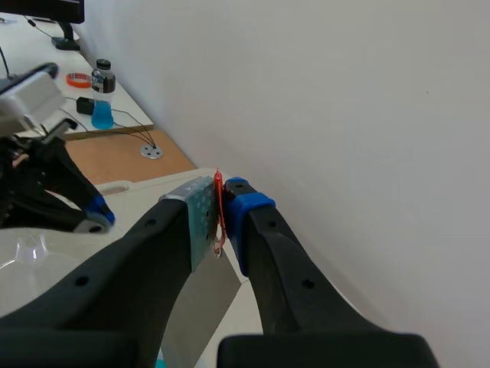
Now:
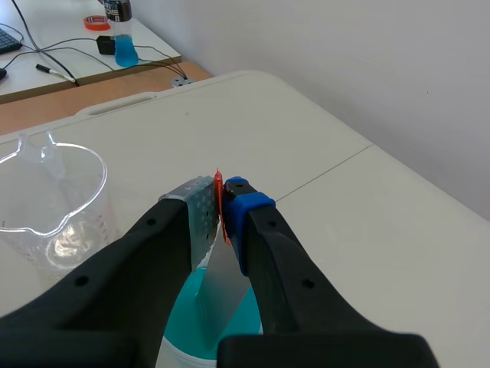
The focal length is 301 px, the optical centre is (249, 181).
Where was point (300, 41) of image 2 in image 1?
[256, 145]
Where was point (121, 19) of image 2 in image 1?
[104, 91]
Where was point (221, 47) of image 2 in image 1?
[191, 128]
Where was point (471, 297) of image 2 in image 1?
out of view
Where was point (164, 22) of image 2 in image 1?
[143, 92]
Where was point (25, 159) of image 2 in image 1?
[22, 263]
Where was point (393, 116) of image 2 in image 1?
[321, 221]
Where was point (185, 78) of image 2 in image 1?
[154, 147]
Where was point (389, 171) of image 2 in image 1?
hidden
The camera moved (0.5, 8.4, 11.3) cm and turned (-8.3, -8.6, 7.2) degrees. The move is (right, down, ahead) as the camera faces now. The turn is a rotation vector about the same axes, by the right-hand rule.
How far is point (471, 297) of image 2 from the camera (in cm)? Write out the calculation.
Same point in image 1: out of view, so can't triangulate
Estimated depth ≈ 30.1 cm
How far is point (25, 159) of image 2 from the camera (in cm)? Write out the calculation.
Same point in image 1: (22, 263)
Lens distortion: small
Corrected for the turn = (22, 263) rotated by (8.3, 8.6, -7.2) degrees = (99, 234)
Shift in y = 234 − 159 = 75 px
Pixels from centre = 234 − 181 = 53 px
Depth = (focal length × move down − pixels from centre × move ahead) ÷ shift = (301 × 8.4 − 53 × 11.3) ÷ 75 = (2528.4 − 598.9) ÷ 75 = 1929.5 ÷ 75 = 25.7 cm
